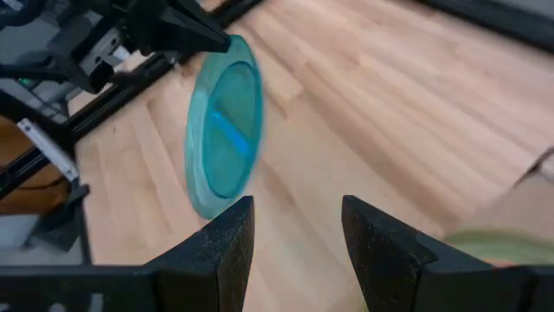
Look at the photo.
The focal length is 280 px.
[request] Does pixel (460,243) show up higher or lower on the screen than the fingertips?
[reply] lower
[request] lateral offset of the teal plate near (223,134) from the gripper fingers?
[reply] left 5.6 centimeters
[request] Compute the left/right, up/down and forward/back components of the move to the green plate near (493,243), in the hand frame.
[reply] right 12.4 centimeters, down 5.3 centimeters and forward 4.7 centimeters
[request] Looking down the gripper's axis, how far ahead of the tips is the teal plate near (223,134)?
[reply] 14.5 centimeters
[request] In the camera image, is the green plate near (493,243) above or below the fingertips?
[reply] below
